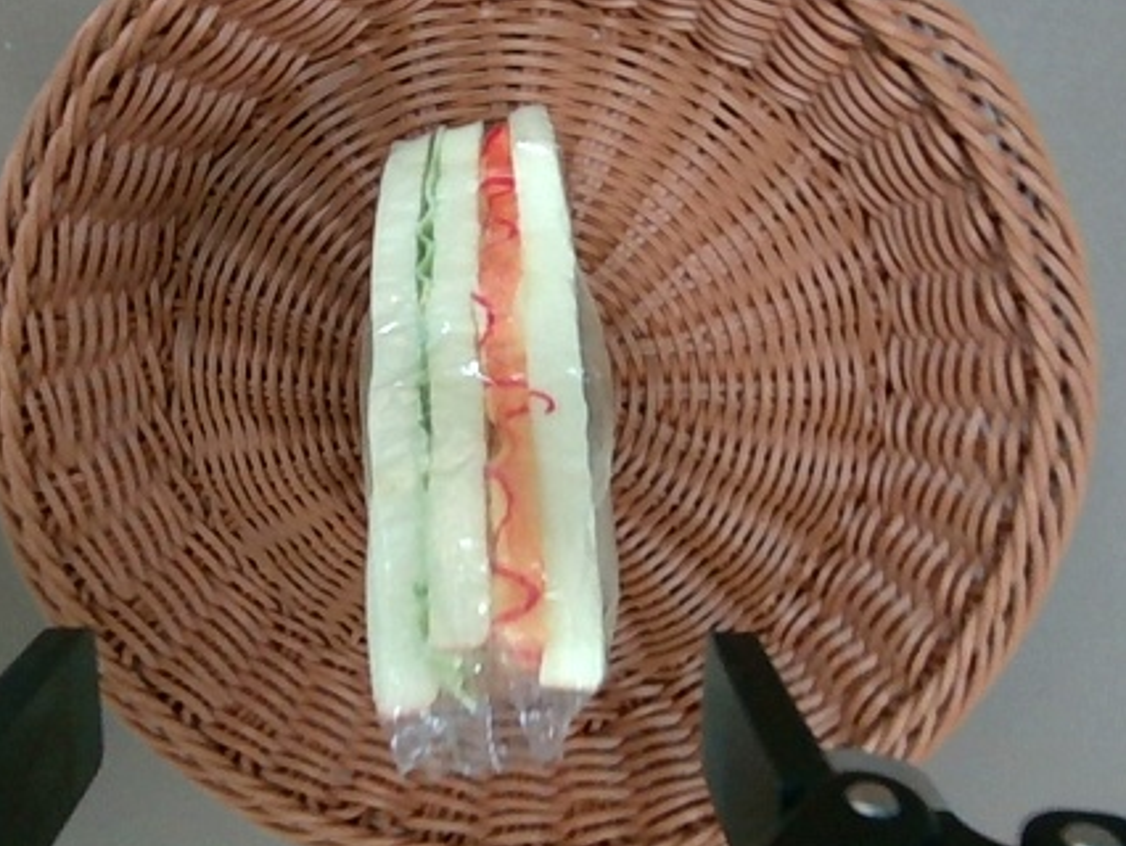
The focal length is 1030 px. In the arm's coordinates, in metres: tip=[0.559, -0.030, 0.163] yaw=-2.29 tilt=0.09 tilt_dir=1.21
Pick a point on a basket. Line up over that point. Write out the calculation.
Basket: at (828, 244)
Going straight down, the gripper lands at: (446, 520)
Gap right in the image ≈ 0.099 m
Gap up in the image ≈ 0.044 m
Image right, in the arm's axes = (cos(yaw), sin(yaw)) = (cos(-2.29), sin(-2.29)) = (-0.659, -0.752)
Image up, in the arm's axes = (-sin(yaw), cos(yaw)) = (0.752, -0.659)
Move = gap right · image right + gap up · image up = 0.099 · (-0.659, -0.752) + 0.044 · (0.752, -0.659) = (-0.032, -0.103) m
New position = tip + move = (0.559, -0.030) + (-0.032, -0.103) = (0.527, -0.133) m
Length of the move = √((-0.032)² + (-0.103)²) = 0.108 m
Lined up before moving (within 0.02 m)? 0.108 ≥ 0.02, so no
